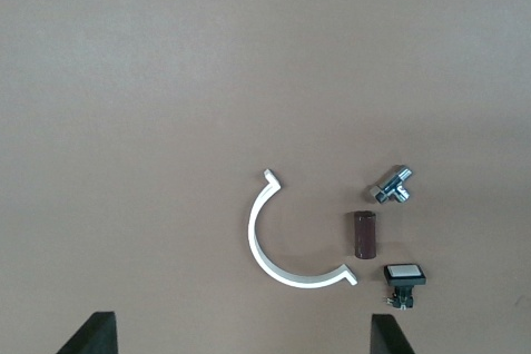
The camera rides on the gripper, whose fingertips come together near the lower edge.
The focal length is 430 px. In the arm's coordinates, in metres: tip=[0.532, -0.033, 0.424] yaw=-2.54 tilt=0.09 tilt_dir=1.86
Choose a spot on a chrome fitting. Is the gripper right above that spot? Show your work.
Chrome fitting: at (393, 186)
Where the gripper would land: (271, 167)
Error right in the image ≈ 0.162 m
Error up in the image ≈ -0.027 m
Image right, in the arm's axes = (cos(yaw), sin(yaw)) = (cos(-2.54), sin(-2.54)) = (-0.824, -0.566)
Image up, in the arm's axes = (-sin(yaw), cos(yaw)) = (0.566, -0.824)
Move = error right × image right + error up × image up = 0.162 × (-0.824, -0.566) + (-0.027) × (0.566, -0.824) = (-0.149, -0.069) m
New position = tip + move = (0.532, -0.033) + (-0.149, -0.069) = (0.383, -0.102) m
Length of the move = √((-0.149)² + (-0.069)²) = 0.164 m
Lined up (within 0.02 m)? 0.164 ≥ 0.02, so no
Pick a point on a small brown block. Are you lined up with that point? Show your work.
Small brown block: at (363, 235)
Where the gripper would land: (271, 167)
Error right in the image ≈ 0.123 m
Error up in the image ≈ -0.092 m
Image right, in the arm's axes = (cos(yaw), sin(yaw)) = (cos(-2.54), sin(-2.54)) = (-0.824, -0.566)
Image up, in the arm's axes = (-sin(yaw), cos(yaw)) = (0.566, -0.824)
Move = error right × image right + error up × image up = 0.123 × (-0.824, -0.566) + (-0.092) × (0.566, -0.824) = (-0.153, 0.006) m
New position = tip + move = (0.532, -0.033) + (-0.153, 0.006) = (0.379, -0.027) m
Length of the move = √((-0.153)² + 0.006²) = 0.153 m
Lined up (within 0.02 m)? 0.153 ≥ 0.02, so no
